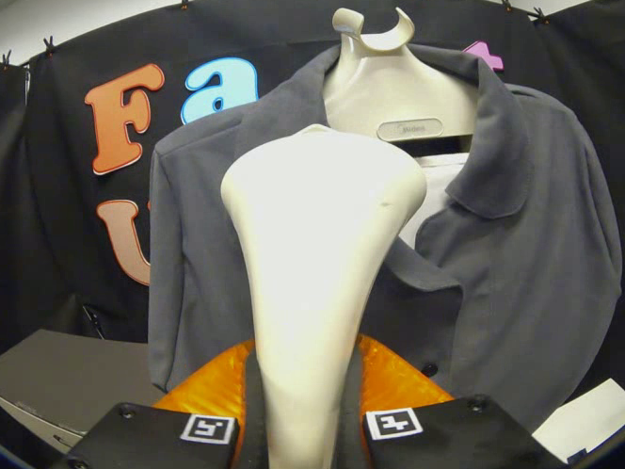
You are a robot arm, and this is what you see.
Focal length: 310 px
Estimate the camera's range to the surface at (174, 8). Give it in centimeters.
Depth: 67 cm.
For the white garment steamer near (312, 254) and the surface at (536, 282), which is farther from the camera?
That's the surface at (536, 282).
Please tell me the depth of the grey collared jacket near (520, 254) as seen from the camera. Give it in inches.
Around 8 in.
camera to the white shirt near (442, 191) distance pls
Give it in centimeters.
Around 20 cm.
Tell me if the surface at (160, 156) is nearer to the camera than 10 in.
yes
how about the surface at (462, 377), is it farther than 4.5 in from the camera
yes
